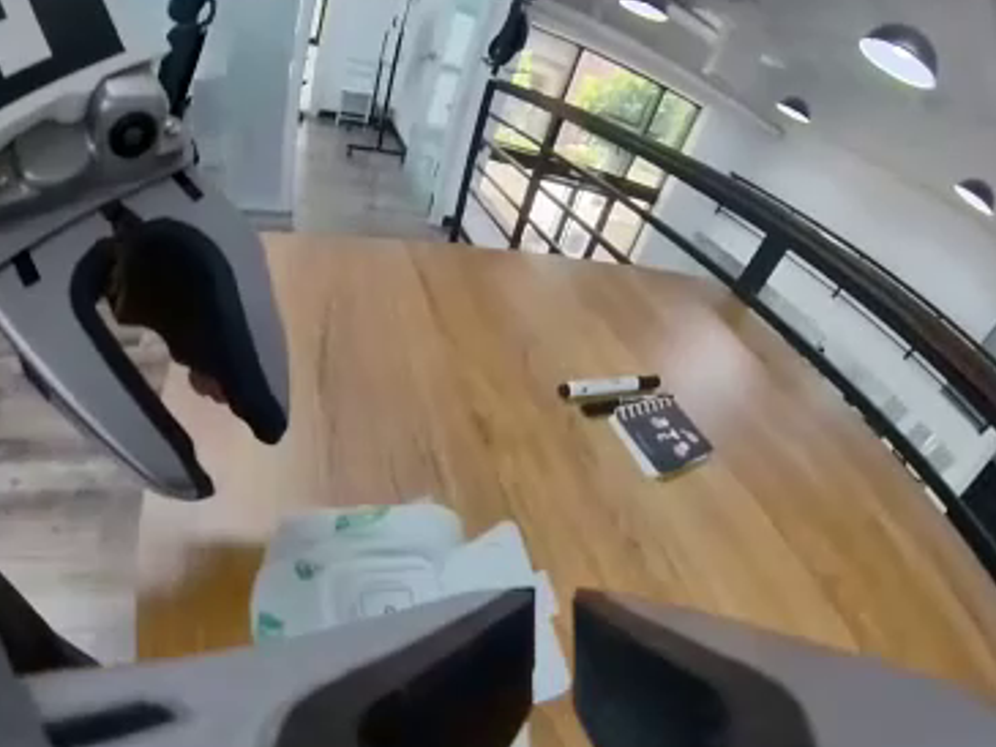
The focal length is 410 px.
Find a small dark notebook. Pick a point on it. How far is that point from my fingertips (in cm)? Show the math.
Where the fingertips would meet: pixel (531, 585), depth ≈ 10.7 cm
Small dark notebook: pixel (658, 432), depth ≈ 42.6 cm
Forward = object depth − fingertip depth = 42.6 − 10.7 = 31.9 cm
Right of the fingertips ≈ 11.5 cm
Down from the fingertips ≈ -1.0 cm
Straight-line distance = √(forward² + right² + down²) = √(31.9² + 11.5² + (-1.0)²) = 33.9 cm
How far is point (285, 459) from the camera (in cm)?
27.0
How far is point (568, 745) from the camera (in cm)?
19.9
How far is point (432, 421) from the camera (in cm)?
34.6
